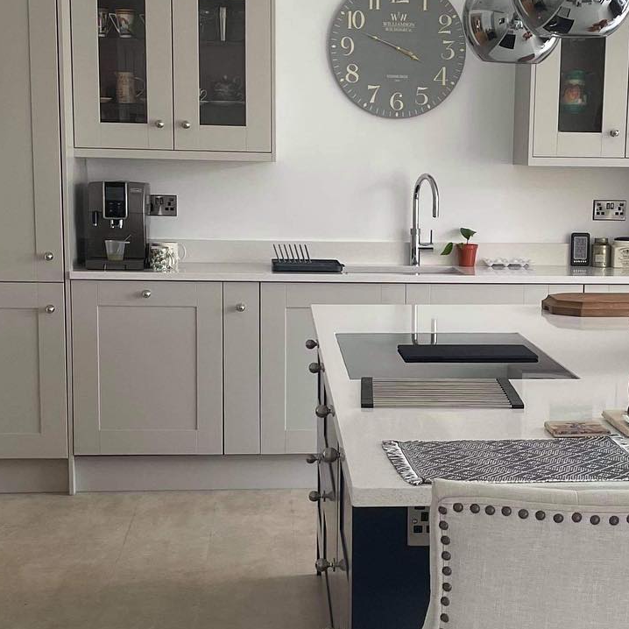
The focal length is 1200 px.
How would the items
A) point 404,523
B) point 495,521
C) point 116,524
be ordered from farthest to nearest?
1. point 116,524
2. point 404,523
3. point 495,521

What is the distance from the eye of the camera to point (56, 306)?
5025mm

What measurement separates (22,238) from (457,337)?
2297 millimetres

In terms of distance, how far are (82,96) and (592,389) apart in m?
3.10

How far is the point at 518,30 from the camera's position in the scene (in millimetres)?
3149

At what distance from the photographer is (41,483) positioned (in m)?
5.19

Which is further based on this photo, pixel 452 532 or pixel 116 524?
pixel 116 524

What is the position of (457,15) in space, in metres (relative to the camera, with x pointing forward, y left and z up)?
(5.51, -0.66, 1.36)

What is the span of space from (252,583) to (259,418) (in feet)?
4.01

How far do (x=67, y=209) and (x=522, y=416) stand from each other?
305cm

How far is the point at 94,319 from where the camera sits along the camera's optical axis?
5.05 m

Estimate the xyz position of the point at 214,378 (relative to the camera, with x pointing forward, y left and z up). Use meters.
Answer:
(5.11, 0.43, -0.27)

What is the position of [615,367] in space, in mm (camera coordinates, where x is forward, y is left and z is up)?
(2966, -755, -133)

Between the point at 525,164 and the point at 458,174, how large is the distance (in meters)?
0.34

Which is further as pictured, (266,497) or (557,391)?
(266,497)

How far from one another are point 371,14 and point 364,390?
3.29 meters

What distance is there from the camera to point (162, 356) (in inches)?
200

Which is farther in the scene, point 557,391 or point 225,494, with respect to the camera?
point 225,494

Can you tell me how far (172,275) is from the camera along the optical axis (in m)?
5.05

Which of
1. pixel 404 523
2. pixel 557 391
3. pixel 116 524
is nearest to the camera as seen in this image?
pixel 404 523

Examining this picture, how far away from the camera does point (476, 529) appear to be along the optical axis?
1308 mm

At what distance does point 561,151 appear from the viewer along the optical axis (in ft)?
17.3

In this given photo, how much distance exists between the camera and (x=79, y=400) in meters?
5.09
